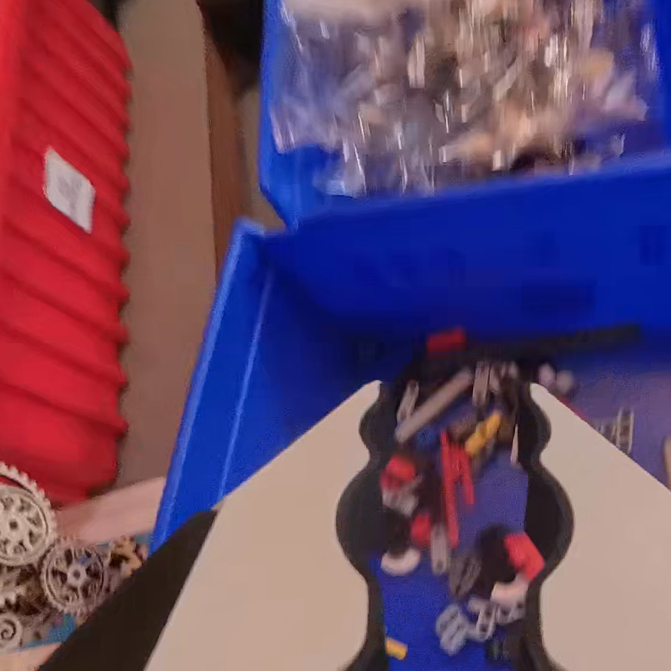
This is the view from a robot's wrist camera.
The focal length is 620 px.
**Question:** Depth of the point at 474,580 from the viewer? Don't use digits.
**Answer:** Twenty-eight centimetres.

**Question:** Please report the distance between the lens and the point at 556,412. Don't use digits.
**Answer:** Eleven centimetres.

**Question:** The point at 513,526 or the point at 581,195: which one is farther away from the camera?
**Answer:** The point at 513,526.

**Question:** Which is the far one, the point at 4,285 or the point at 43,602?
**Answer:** The point at 4,285.

